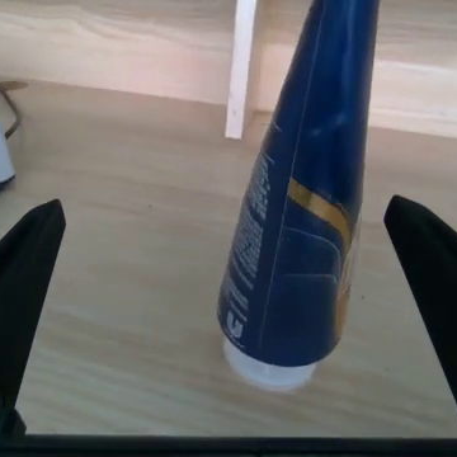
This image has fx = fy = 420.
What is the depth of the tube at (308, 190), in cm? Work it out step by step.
Real size ≈ 3.6 cm
Edges: (249, 182), (361, 198)
Apparent size = √((361 − 249)² + (198 − 182)²) = 113 px
Depth = focal length × real size / apparent size = 420 × 3.6 / 113 = 13.4 cm
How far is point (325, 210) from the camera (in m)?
0.124
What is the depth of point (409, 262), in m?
0.105
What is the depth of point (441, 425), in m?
0.191
